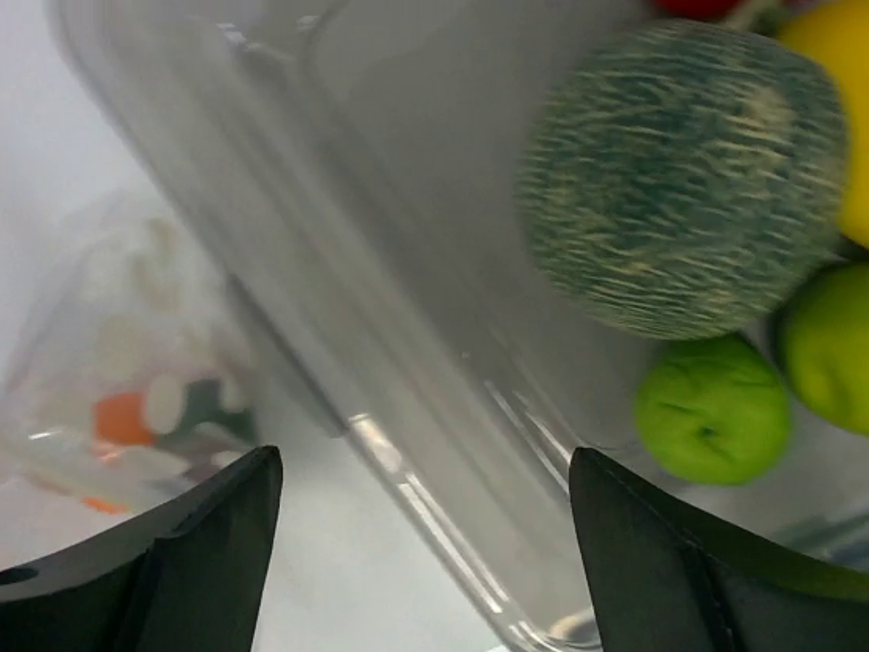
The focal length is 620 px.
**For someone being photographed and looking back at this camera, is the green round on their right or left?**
left

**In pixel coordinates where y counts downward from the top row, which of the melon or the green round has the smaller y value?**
the melon

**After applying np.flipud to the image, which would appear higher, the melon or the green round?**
the green round

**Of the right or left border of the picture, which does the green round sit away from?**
left

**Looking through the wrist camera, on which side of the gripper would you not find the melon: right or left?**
left

